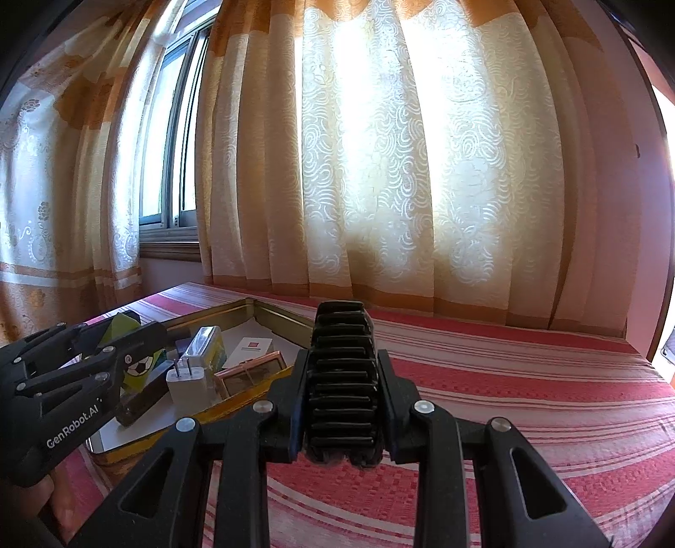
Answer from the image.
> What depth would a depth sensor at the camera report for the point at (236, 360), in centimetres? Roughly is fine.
Roughly 26 cm.
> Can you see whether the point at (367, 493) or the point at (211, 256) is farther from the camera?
The point at (211, 256).
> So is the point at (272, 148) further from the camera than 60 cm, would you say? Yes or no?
No.
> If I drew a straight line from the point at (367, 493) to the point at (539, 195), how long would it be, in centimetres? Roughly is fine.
Roughly 51 cm.
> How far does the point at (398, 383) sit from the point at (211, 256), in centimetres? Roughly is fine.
Roughly 66 cm.
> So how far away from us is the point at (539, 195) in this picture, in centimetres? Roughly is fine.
Roughly 34 cm.
